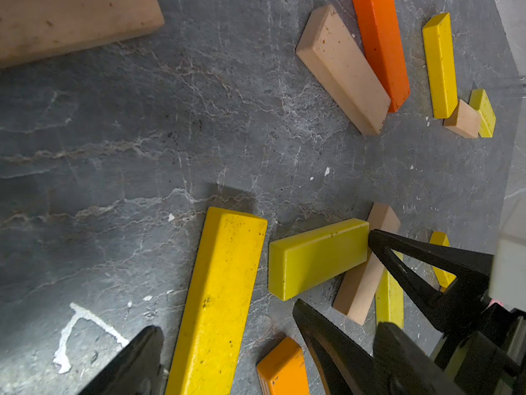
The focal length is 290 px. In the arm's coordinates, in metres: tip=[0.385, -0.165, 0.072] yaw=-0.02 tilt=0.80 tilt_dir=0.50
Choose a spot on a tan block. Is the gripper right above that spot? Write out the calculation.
Tan block: pixel (328, 52)
Where the gripper would land: (206, 298)
Error right in the picture ≈ 0.078 m
Error up in the picture ≈ 0.113 m
Picture right, in the arm's axes = (cos(yaw), sin(yaw)) = (cos(-0.02), sin(-0.02)) = (1.000, -0.020)
Picture up, in the arm's axes = (-sin(yaw), cos(yaw)) = (0.020, 1.000)
Move = error right × picture right + error up × picture up = 0.078 × (1.000, -0.020) + 0.113 × (0.020, 1.000) = (0.080, 0.111) m
Target = tip + move = (0.385, -0.165) + (0.080, 0.111) = (0.465, -0.054) m
Distance to move = √(0.080² + 0.111²) = 0.137 m
Lined up (within 0.02 m)? 0.137 ≥ 0.02, so no
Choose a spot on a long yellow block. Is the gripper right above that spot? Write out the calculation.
Long yellow block: pixel (439, 26)
Where the gripper would land: (206, 298)
Error right in the picture ≈ 0.234 m
Error up in the picture ≈ 0.165 m
Picture right, in the arm's axes = (cos(yaw), sin(yaw)) = (cos(-0.02), sin(-0.02)) = (1.000, -0.020)
Picture up, in the arm's axes = (-sin(yaw), cos(yaw)) = (0.020, 1.000)
Move = error right × picture right + error up × picture up = 0.234 × (1.000, -0.020) + 0.165 × (0.020, 1.000) = (0.237, 0.160) m
Target = tip + move = (0.385, -0.165) + (0.237, 0.160) = (0.622, -0.005) m
Distance to move = √(0.237² + 0.160²) = 0.286 m
Lined up (within 0.02 m)? 0.286 ≥ 0.02, so no
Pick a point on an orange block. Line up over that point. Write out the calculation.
Orange block: pixel (374, 2)
Where the gripper would land: (206, 298)
Error right in the picture ≈ 0.123 m
Error up in the picture ≈ 0.150 m
Picture right, in the arm's axes = (cos(yaw), sin(yaw)) = (cos(-0.02), sin(-0.02)) = (1.000, -0.020)
Picture up, in the arm's axes = (-sin(yaw), cos(yaw)) = (0.020, 1.000)
Move = error right × picture right + error up × picture up = 0.123 × (1.000, -0.020) + 0.150 × (0.020, 1.000) = (0.126, 0.148) m
Target = tip + move = (0.385, -0.165) + (0.126, 0.148) = (0.511, -0.017) m
Distance to move = √(0.126² + 0.148²) = 0.194 m
Lined up to begin with (within 0.02 m)? 0.194 ≥ 0.02, so no
